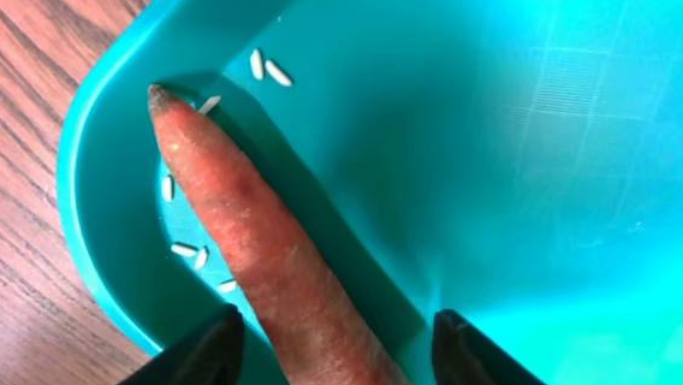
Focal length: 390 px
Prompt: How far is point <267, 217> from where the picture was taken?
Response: Estimated at 8 centimeters.

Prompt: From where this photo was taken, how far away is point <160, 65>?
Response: The depth is 8 centimeters.

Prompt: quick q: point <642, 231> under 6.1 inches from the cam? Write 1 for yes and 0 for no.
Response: 1

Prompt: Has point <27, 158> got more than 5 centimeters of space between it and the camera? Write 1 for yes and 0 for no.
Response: 1

